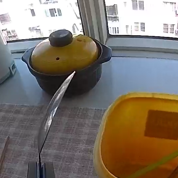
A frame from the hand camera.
Which has more distance from the camera: the green spoon at (173, 156) or the checked cloth at (1, 122)?
1: the green spoon
2: the checked cloth
Answer:
2
Check if the surface at (127, 96) is closer to camera than the surface at (135, 135).
1: No
2: Yes
Answer:
2
Which has the larger distance to the camera, the surface at (53, 127) or the surface at (102, 42)?
1: the surface at (102, 42)
2: the surface at (53, 127)
Answer:
1
Which one's further back, the surface at (7, 153) or the surface at (40, 71)?
1: the surface at (7, 153)
2: the surface at (40, 71)
Answer:
2
camera to the surface at (101, 62) distance pls
1: 0.108m
2: 0.209m
3: 0.056m
4: 0.402m
Answer:
4
Say how far the green spoon at (173, 156) is from the checked cloth at (1, 122).
1: 0.188m
2: 0.339m
Answer:
2
distance from the surface at (127, 96) to the surface at (53, 127)?
1: 0.198m
2: 0.387m
Answer:
1
